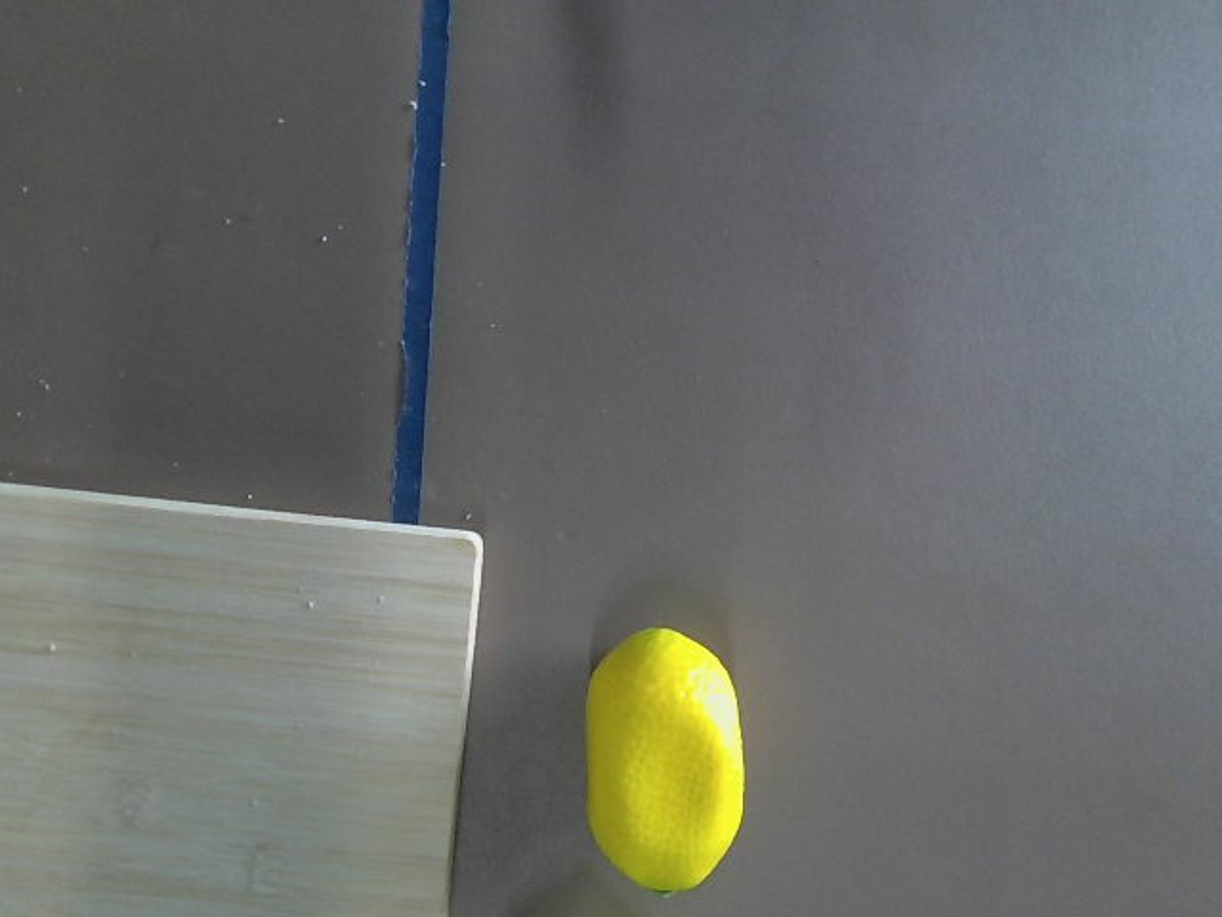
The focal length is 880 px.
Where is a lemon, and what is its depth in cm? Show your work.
Pixel: (663, 736)
Edge pixels: (589, 762), (742, 758)
Span in pixels = √((742 - 589)² + (762 - 758)²) = 153 px
Physical span ≈ 5.1 cm
Depth = focal length × physical span / span in pixels = 880 × 5.1 / 153 = 29.3 cm
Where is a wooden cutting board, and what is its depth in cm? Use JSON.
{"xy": [235, 682], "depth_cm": 31.0}
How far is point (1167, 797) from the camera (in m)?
0.335
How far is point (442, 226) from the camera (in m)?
0.316
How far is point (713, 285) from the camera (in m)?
0.320
